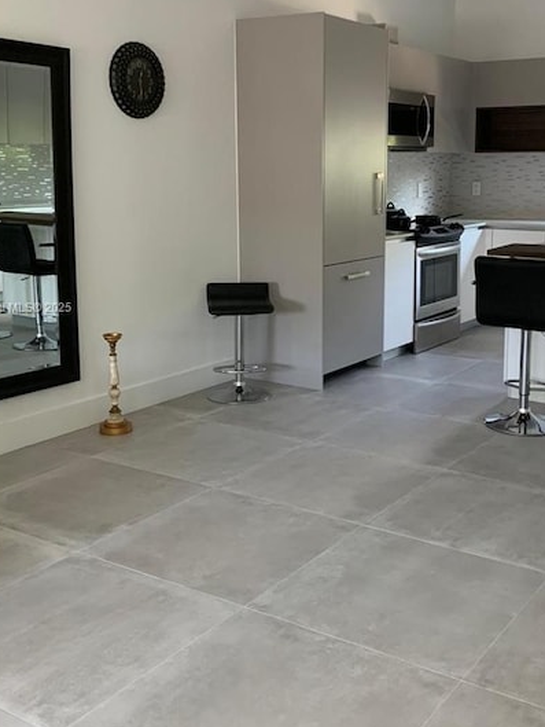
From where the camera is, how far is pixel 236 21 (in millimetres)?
5352

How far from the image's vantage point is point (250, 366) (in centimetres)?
567

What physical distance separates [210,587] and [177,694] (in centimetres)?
60

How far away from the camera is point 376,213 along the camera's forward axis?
582cm

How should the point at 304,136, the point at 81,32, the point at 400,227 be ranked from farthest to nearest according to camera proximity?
the point at 400,227 > the point at 304,136 > the point at 81,32

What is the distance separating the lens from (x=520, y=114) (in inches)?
289

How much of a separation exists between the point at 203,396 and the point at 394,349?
163cm

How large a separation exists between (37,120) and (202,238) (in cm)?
136

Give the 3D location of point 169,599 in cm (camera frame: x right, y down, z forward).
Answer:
(-33, 75, 297)

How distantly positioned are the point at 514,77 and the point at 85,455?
16.2ft

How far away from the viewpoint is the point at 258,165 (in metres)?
5.48

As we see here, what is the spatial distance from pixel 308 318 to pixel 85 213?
1.54 metres

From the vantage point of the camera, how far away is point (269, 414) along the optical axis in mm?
5046

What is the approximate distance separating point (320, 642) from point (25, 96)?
2835mm

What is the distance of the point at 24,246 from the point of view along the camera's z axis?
14.1 feet

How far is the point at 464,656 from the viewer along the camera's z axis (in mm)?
2603

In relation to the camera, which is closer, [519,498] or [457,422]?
[519,498]

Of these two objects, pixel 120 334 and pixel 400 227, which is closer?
pixel 120 334

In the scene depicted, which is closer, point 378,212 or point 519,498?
point 519,498

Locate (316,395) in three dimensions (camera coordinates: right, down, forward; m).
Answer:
(0.27, 0.19, 5.44)

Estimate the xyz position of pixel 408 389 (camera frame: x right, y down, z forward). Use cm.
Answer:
(84, 16, 555)

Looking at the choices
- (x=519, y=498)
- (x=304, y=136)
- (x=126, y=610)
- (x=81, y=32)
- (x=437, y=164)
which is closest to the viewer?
(x=126, y=610)

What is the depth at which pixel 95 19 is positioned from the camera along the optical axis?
4.51 meters
